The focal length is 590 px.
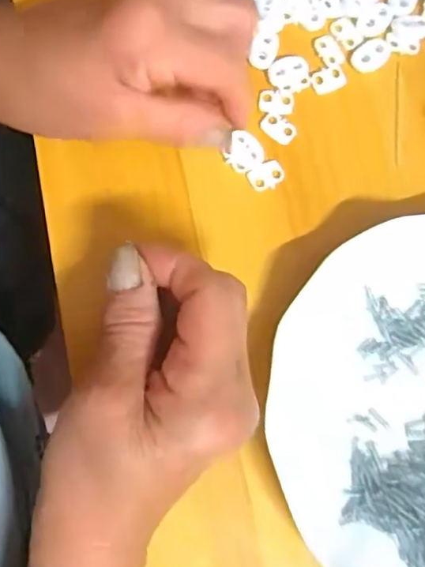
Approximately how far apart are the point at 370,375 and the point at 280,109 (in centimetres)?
14.4

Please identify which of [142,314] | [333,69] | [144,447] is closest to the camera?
[144,447]

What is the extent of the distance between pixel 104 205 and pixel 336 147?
0.424 ft

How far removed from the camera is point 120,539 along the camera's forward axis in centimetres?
22.9

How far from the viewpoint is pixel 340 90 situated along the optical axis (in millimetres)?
325

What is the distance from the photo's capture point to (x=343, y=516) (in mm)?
290

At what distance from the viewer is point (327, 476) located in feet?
0.959

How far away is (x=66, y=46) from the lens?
0.728 ft

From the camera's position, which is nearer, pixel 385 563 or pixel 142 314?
pixel 142 314

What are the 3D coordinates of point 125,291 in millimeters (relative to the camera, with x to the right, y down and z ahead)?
(-36, 2, 240)

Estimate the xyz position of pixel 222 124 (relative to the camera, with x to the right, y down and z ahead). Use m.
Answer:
(0.004, -0.077, 0.277)

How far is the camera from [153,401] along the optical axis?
0.214 metres

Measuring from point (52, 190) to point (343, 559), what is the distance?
214mm

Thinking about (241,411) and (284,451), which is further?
(284,451)

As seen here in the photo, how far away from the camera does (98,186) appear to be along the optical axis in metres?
0.296

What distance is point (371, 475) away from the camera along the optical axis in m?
0.301

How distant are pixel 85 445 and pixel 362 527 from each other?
0.468 ft

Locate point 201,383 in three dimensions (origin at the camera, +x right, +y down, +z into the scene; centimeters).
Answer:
(-0.5, 3.4, 21.4)

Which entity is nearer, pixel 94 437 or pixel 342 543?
pixel 94 437

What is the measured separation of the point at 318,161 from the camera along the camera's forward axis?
320 millimetres

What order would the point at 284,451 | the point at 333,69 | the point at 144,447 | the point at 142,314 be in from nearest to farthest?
1. the point at 144,447
2. the point at 142,314
3. the point at 284,451
4. the point at 333,69

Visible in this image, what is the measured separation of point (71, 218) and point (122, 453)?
5.22 inches

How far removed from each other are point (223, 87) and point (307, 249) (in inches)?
3.97
